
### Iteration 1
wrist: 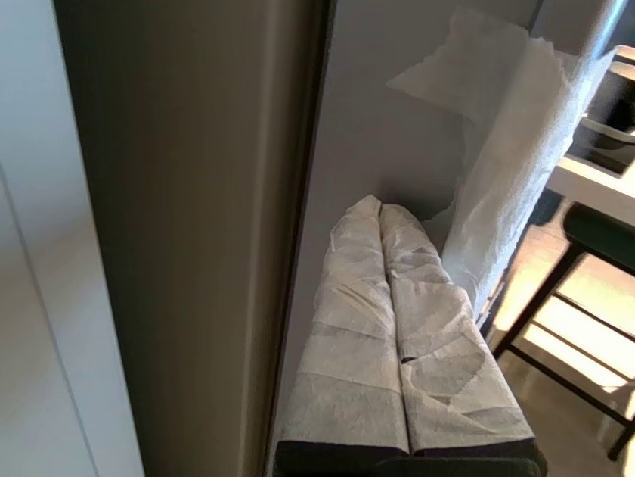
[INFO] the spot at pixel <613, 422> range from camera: 1.39 metres
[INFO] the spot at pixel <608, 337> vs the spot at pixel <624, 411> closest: The spot at pixel <624, 411>

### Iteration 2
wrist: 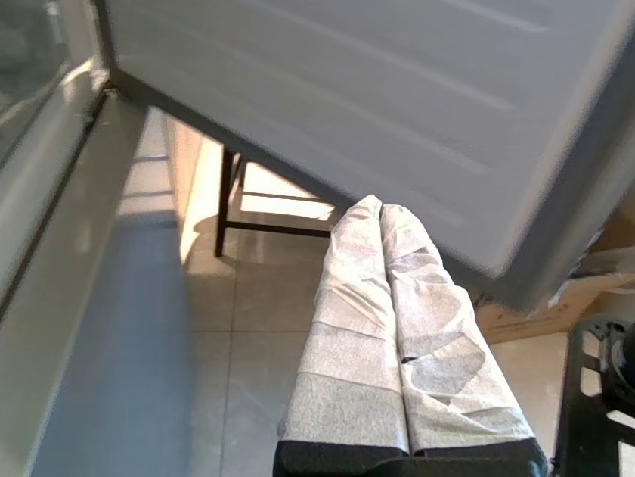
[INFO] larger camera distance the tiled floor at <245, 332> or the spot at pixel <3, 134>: The tiled floor at <245, 332>
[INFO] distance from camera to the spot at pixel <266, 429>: 1.19 metres
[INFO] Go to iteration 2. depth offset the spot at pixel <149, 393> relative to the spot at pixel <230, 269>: -0.94 metres

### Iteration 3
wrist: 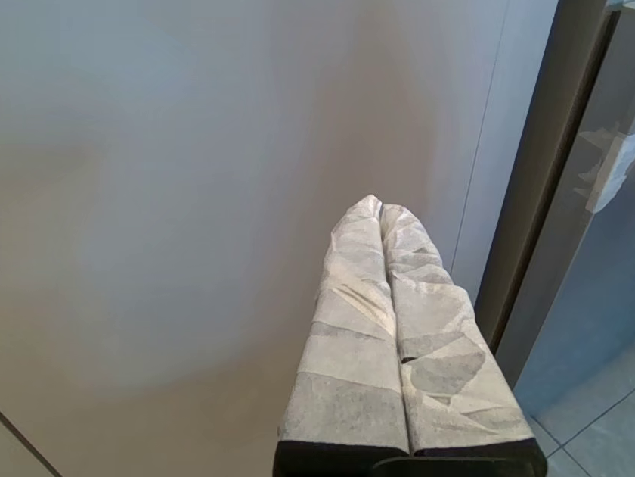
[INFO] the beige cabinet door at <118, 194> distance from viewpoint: 0.31 metres
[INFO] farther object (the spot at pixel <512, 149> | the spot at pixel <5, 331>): The spot at pixel <512, 149>
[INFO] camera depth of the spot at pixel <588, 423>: 0.94 metres
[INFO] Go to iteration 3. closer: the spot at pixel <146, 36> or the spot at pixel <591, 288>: The spot at pixel <146, 36>
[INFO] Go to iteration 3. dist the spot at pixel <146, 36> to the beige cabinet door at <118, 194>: 0.10 metres

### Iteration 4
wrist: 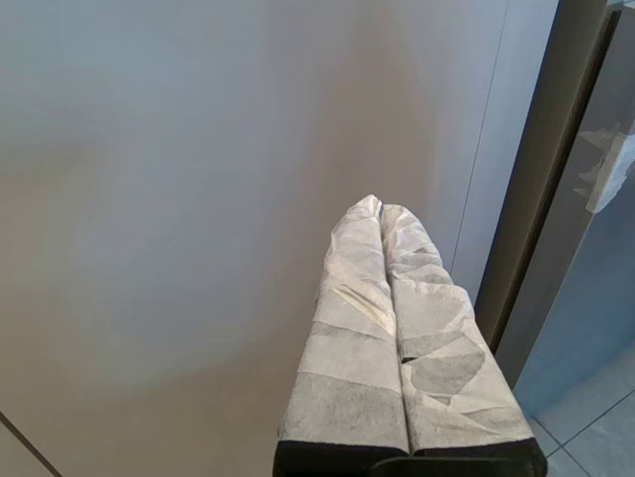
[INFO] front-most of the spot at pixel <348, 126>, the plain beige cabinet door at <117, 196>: The plain beige cabinet door at <117, 196>
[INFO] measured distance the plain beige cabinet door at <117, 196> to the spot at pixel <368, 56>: 0.19 metres
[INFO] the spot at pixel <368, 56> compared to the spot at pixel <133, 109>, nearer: The spot at pixel <133, 109>
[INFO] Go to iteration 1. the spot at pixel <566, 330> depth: 1.67 metres
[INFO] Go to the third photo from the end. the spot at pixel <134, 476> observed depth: 0.56 metres
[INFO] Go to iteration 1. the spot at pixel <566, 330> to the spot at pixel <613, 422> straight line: 0.36 metres
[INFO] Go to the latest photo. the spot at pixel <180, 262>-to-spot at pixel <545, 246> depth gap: 0.23 metres
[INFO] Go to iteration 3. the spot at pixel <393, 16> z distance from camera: 0.34 metres
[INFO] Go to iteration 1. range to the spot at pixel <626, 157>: 0.59 metres
